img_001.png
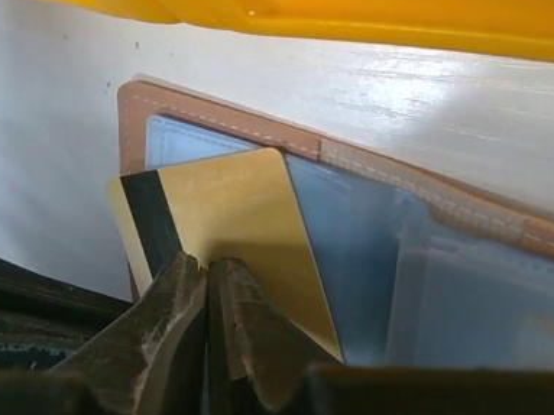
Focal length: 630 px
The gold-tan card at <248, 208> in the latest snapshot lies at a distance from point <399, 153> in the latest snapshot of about 3.7 centimeters.
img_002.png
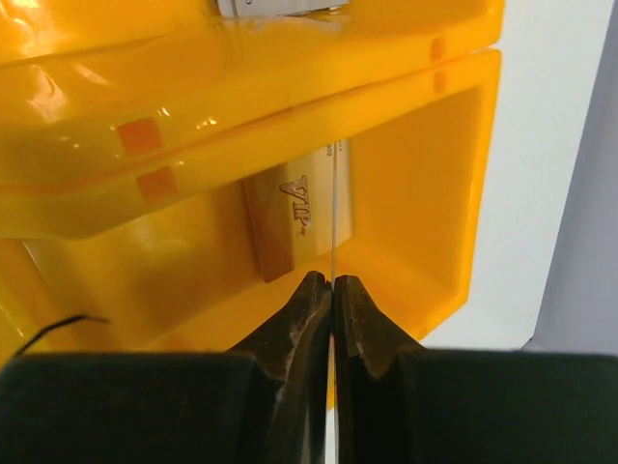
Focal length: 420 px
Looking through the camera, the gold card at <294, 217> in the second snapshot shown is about 21.0 centimeters away.
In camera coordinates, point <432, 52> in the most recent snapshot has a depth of 12.1 centimeters.
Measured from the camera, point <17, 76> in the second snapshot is 11.8 centimeters away.
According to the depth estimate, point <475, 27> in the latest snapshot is 12.7 centimeters from the camera.
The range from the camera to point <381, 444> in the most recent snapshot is 3.8 centimeters.
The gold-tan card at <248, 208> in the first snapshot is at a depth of 14.3 centimeters.
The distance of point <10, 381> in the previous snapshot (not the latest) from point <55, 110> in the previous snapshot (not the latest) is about 16.5 centimeters.
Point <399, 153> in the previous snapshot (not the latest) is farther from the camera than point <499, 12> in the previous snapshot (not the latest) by 5.6 centimeters.
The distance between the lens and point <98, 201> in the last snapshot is 8.0 centimeters.
